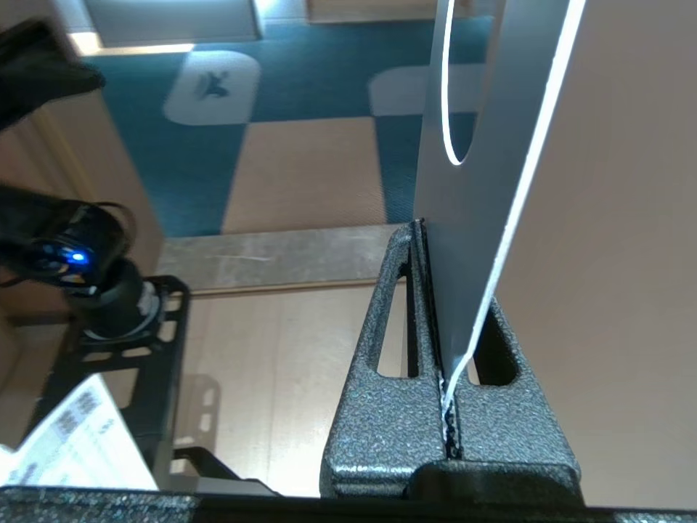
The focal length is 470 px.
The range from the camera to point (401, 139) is one hundred eighty-eight centimetres.
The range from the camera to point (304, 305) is one hundred thirty-two centimetres.
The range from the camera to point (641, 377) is thirty-nine centimetres.
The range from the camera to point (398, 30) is two hundred sixty-five centimetres.
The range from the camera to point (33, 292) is one hundred seventeen centimetres.
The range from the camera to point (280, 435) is one hundred seven centimetres.
